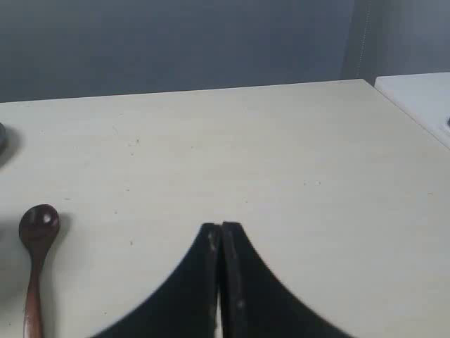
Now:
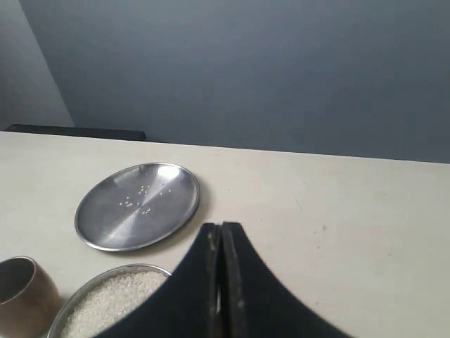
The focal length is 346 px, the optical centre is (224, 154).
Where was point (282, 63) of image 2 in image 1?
[92, 20]
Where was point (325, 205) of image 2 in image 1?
[139, 126]
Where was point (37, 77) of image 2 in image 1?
out of view
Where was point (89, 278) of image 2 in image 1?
out of view
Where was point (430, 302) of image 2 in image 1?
[222, 168]
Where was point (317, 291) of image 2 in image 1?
[130, 182]
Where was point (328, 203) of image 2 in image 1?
[142, 124]
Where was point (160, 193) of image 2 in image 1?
out of view
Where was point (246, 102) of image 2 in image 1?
[63, 66]
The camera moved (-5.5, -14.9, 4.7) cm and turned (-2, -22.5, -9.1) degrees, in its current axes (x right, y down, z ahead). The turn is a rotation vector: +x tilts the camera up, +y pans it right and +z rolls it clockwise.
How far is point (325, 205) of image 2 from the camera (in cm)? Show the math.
Match in image 1: (139, 126)
Lens distortion: small
Corrected for the turn = (139, 126) rotated by (2, 22.5, 9.1) degrees = (283, 112)
Disparity in y = 112 - 205 = -93 px
Pixels from centre = 112 - 154 = -42 px
Depth = (focal length * move down - pixels from centre * move ahead) / disparity = (346 * (-14.9) - (-42) * 4.7) / (-93) = (-5155.4 - (-197.4)) / (-93) = -4958 / (-93) = 53.3 cm
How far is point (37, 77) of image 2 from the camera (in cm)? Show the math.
Match in image 1: out of view, so can't triangulate
Estimated depth ≈ 109.3 cm
